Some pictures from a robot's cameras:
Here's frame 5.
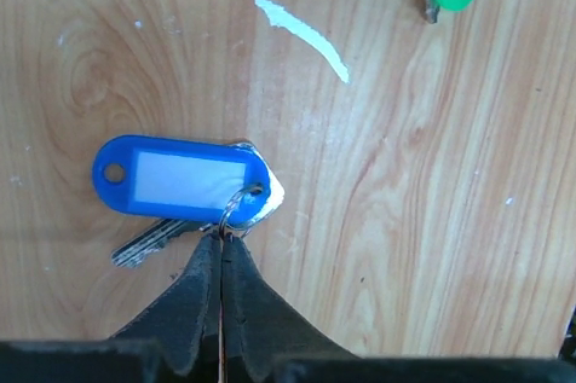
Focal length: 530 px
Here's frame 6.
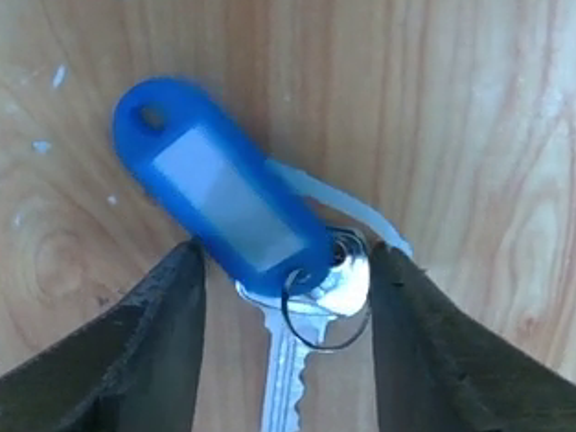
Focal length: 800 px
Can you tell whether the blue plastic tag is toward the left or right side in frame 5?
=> Left
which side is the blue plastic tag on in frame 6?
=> Left
